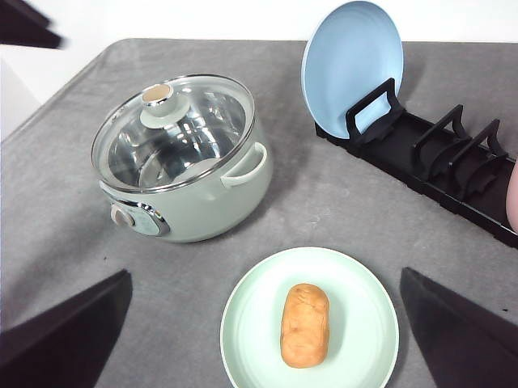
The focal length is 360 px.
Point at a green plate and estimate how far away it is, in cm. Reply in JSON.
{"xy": [364, 337], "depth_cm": 41.0}
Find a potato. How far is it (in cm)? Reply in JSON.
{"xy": [304, 326], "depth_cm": 38.8}
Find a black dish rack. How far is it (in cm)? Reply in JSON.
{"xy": [435, 174], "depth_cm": 51.2}
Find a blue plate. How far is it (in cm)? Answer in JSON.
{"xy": [353, 52], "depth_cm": 56.8}
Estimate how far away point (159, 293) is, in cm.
50.8
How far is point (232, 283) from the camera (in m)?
0.494
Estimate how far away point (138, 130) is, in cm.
56.2
